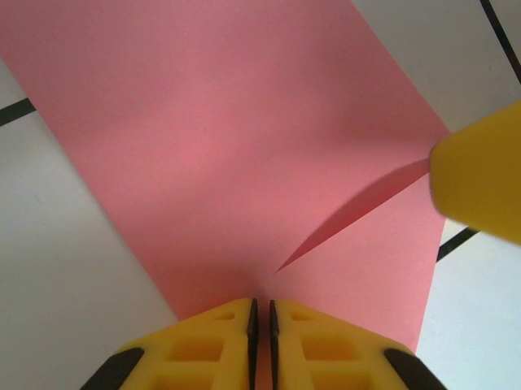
<question>By how much should the gripper move forward to bring its tips level with the paper at <221, 125>?</question>
<answer>1.0 inches.</answer>
<question>Does the paper at <221, 125> lie on the left-hand or right-hand side of the gripper?
a: right
b: left</question>
<answer>b</answer>
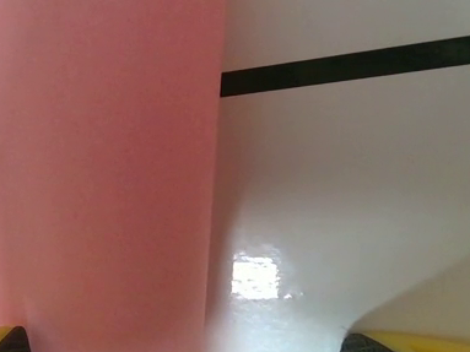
<question>By how much should the gripper move forward to bring its tips level with the pink sheet at <23, 22>?</question>
<answer>0.6 inches.</answer>
<question>Does the pink sheet at <23, 22> lie on the left-hand or right-hand side of the gripper?
a: right
b: left</question>
<answer>b</answer>
